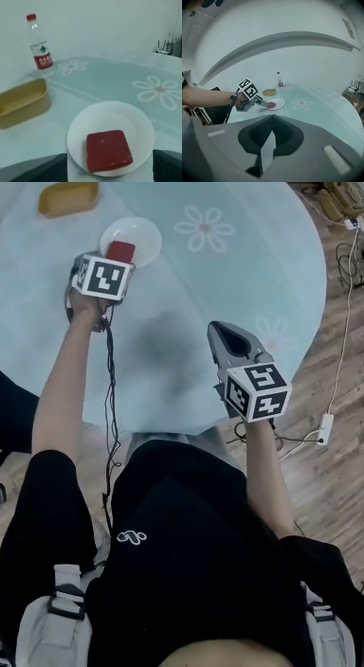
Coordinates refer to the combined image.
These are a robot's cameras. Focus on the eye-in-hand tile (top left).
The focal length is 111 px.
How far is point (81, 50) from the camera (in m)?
0.627
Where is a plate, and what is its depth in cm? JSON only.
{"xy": [113, 111], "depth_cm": 23.6}
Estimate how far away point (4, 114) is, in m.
0.194
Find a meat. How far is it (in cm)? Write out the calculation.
Location: (109, 152)
Opposite edges: (86, 153), (129, 147)
Span in pixels = √((129 − 86)² + (153 − 147)²) = 43 px
True span ≈ 6.2 cm
Distance = focal length × true span ÷ span in pixels = 111 × 6.2 ÷ 43 = 16.0 cm
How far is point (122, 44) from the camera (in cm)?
92.7
